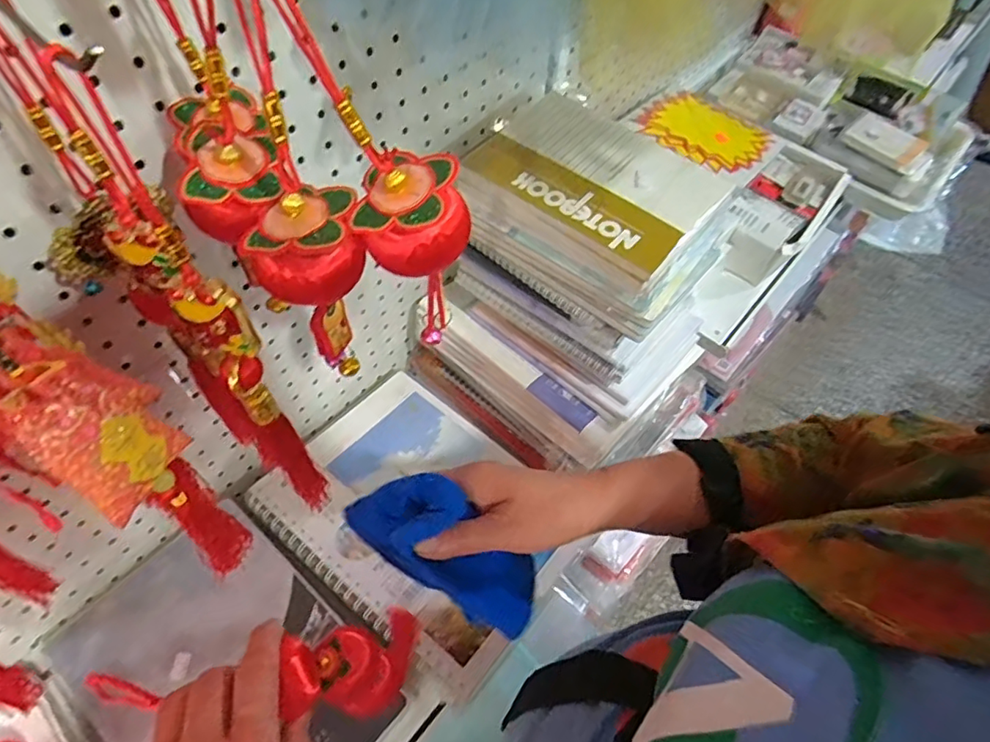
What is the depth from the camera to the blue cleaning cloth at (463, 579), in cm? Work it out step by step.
Edges: (355, 499), (527, 624)
Real size parallel to the image plane ≈ 14.3 cm
Apparent size = √((527 − 355)² + (624 − 499)²) = 213 px
Focal length ≈ 590 px
Depth = focal length × real size ÷ apparent size = 590 × 14.3 ÷ 213 = 39.6 cm
